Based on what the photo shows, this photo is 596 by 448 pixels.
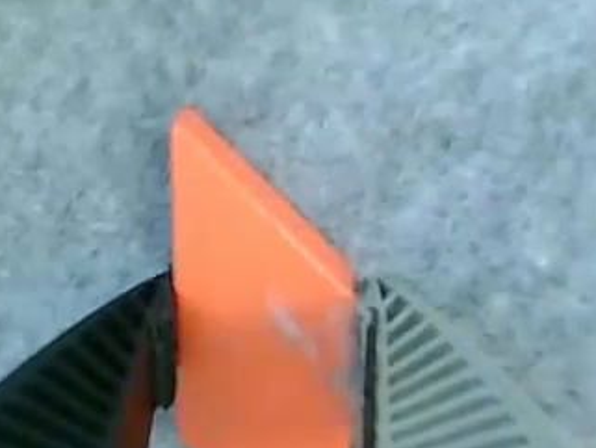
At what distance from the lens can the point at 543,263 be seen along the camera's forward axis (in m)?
0.122

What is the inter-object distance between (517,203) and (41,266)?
69 millimetres

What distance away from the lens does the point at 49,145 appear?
11.5 cm

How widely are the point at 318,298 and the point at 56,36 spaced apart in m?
0.050

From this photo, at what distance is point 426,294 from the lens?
124 millimetres

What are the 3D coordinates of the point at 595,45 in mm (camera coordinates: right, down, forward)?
(38, -23, 108)

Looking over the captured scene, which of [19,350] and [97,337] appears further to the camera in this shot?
[19,350]

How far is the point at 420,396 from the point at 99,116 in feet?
0.182

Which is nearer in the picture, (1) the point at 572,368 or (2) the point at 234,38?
(2) the point at 234,38

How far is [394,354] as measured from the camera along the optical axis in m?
0.107

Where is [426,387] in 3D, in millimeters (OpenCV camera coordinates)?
(15, 19, 101)

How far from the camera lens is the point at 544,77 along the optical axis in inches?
4.34

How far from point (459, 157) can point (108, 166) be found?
4.9 centimetres

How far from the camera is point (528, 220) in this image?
0.390 ft

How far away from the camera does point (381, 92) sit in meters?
0.111

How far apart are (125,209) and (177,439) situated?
0.040m

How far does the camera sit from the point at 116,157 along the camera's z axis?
0.380ft

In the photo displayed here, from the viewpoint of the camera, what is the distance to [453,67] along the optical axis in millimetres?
110

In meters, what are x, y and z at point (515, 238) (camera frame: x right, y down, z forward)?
(0.030, 0.002, 0.120)

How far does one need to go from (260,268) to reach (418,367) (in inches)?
0.96
